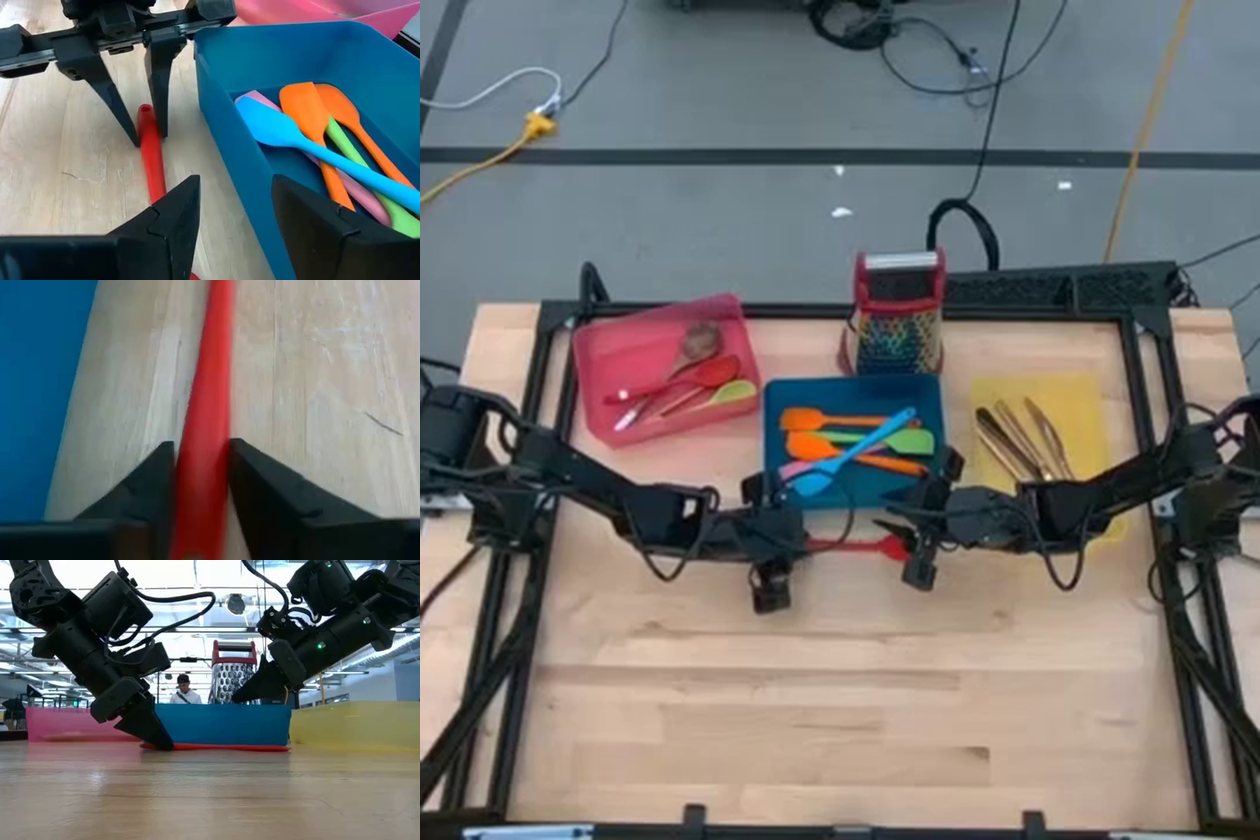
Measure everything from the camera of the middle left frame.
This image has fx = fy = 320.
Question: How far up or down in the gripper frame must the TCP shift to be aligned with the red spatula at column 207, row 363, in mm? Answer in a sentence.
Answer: To line the gripper up with the red spatula at column 207, row 363 in its own frame, it must move 29 mm up.

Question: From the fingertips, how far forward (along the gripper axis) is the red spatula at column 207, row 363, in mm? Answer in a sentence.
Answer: The red spatula at column 207, row 363 lies ahead of the gripper tips, along the gripper axis, by 8 mm.

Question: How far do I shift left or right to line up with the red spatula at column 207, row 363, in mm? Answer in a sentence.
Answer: The off-center distance of the red spatula at column 207, row 363 from the gripper centerline is 3 mm right.

